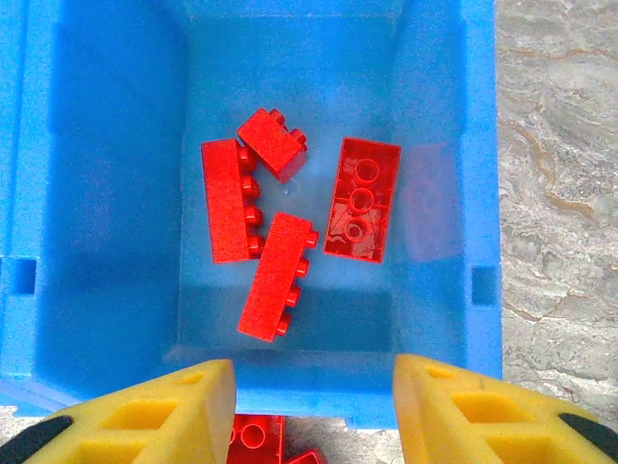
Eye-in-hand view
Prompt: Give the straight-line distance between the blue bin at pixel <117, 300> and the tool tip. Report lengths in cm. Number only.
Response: 10.6

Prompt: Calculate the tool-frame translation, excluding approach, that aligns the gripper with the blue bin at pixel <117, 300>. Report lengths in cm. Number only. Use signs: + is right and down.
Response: -8.3, 2.2

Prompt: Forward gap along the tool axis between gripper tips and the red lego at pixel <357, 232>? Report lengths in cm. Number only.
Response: 11.7

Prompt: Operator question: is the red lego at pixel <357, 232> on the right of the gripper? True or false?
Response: True

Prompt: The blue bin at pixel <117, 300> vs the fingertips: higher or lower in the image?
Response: Higher

